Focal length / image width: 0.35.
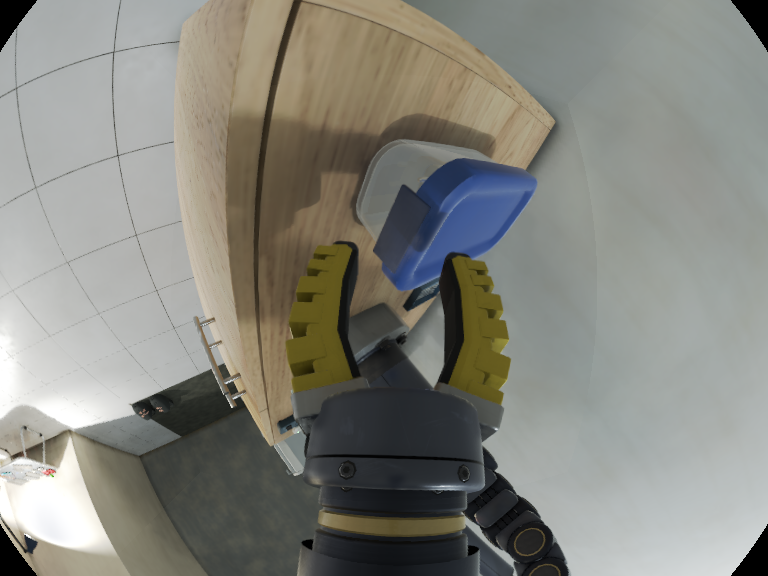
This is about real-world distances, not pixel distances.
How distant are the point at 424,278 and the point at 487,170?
0.285ft

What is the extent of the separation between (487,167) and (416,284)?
0.09 metres

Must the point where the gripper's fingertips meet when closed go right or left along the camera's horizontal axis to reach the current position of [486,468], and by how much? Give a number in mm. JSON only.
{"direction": "right", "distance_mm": 135}

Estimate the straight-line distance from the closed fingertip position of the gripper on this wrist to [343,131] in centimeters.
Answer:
9.2

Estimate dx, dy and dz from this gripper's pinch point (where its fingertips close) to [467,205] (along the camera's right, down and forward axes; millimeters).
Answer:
(43, -48, 31)

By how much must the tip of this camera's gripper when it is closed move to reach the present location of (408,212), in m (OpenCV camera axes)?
(0.006, -0.038, 0.017)

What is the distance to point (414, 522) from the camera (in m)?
0.04

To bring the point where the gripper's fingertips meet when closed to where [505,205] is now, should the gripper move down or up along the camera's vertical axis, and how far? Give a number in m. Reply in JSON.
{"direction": "up", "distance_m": 0.067}

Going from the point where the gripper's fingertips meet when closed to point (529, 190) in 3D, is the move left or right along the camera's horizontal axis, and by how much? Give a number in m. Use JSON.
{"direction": "right", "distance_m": 0.123}

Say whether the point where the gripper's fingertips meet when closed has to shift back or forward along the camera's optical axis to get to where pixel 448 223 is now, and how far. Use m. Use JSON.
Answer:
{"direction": "forward", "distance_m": 0.033}

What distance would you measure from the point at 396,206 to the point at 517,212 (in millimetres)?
159

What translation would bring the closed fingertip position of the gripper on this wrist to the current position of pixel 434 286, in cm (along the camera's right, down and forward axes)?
(8.7, -0.1, 37.7)

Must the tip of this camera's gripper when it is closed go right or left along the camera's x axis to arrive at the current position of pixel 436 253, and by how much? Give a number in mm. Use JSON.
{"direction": "right", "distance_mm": 28}

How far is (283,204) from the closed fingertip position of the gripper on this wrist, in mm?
86

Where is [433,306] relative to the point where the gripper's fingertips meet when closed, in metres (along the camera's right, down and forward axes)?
(0.106, 0.044, 0.494)

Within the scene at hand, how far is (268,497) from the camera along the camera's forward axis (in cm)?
192.6

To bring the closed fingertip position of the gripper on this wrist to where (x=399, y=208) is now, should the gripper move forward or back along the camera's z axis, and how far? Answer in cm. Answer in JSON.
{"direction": "forward", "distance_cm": 2.0}

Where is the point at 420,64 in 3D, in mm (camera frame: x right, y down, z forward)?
(22, -132, 122)

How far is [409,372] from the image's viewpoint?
361 millimetres

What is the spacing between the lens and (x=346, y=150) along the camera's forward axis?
0.15 metres
